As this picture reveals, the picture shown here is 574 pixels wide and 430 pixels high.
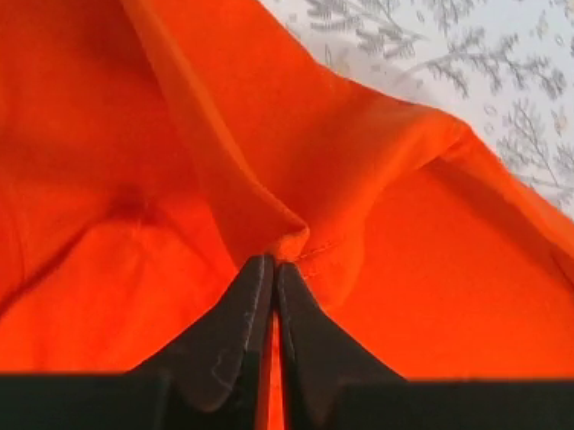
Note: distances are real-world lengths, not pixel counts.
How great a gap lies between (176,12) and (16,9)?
0.060 meters

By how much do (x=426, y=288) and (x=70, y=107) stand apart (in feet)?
0.731

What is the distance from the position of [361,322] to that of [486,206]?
0.098 meters

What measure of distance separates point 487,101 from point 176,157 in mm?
187

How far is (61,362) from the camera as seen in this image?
266mm

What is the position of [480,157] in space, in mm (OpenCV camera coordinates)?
(105, -31, 325)

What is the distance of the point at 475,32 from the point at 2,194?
0.250 metres

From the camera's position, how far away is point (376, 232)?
0.329m

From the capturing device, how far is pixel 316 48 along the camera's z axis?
0.283 metres

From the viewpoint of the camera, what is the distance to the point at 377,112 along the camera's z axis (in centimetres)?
29.6

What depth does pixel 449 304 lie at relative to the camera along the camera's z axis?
364mm

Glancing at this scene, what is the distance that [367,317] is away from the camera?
1.129ft

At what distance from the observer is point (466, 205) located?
34.4 cm

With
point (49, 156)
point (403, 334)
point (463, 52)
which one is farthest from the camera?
point (403, 334)

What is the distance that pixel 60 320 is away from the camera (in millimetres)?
261

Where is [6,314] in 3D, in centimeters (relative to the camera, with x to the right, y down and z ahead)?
(-11.6, 4.1, 24.5)

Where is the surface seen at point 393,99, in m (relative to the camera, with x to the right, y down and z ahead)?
(0.054, -0.059, 0.305)

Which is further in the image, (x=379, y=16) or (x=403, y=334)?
(x=403, y=334)

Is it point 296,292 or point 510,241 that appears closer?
point 296,292

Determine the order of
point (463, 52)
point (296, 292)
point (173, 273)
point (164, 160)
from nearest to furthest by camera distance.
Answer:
point (296, 292), point (164, 160), point (173, 273), point (463, 52)

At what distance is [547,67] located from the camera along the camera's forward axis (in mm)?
356

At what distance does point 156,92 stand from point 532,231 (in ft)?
0.782

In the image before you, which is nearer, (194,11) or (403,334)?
(194,11)
